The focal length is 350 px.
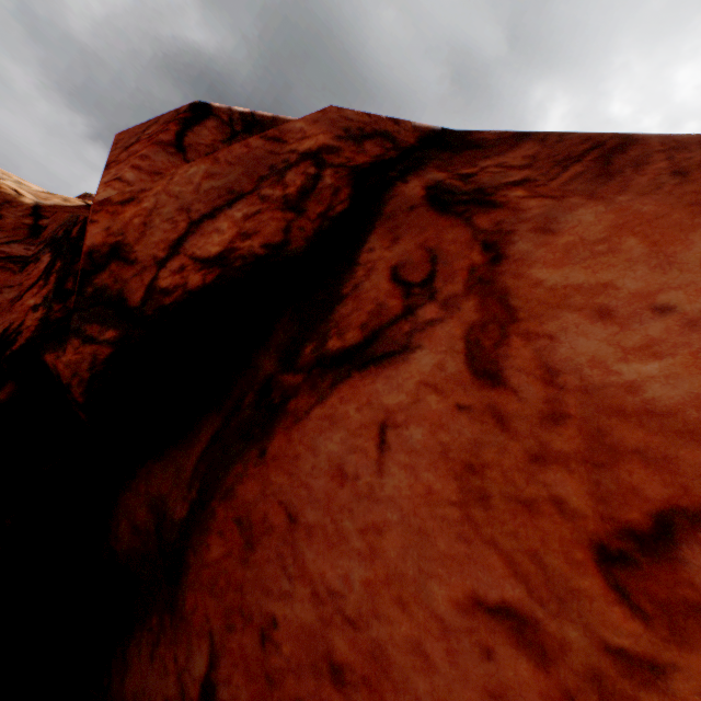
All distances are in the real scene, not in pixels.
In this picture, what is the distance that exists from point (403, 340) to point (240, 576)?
3.04 meters

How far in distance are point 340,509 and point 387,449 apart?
0.74 m

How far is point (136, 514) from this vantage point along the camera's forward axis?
17.8 feet

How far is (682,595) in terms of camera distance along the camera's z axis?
6.68ft

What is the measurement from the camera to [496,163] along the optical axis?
14.0ft

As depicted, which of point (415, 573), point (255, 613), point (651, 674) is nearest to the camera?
point (651, 674)

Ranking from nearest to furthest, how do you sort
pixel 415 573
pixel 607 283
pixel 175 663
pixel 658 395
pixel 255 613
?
pixel 658 395 < pixel 415 573 < pixel 607 283 < pixel 255 613 < pixel 175 663

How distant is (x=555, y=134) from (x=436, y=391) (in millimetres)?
3586

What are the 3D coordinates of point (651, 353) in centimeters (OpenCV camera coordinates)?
(225, 2, 263)

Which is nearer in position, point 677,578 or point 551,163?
point 677,578

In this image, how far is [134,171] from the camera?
5516mm

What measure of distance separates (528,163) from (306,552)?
4.88 meters

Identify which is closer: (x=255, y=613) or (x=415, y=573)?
(x=415, y=573)

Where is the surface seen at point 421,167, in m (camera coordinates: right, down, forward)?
(0.91, -2.35, 4.49)

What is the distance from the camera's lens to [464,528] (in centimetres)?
275

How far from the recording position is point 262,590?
349cm

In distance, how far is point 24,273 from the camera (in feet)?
22.1

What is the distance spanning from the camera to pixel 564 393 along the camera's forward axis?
9.05 feet

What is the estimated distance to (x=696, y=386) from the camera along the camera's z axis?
7.98 feet

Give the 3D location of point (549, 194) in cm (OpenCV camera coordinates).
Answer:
(209, -164, 369)

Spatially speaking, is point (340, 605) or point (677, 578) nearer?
point (677, 578)

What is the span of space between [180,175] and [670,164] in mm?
5889

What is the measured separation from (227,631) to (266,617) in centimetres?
55
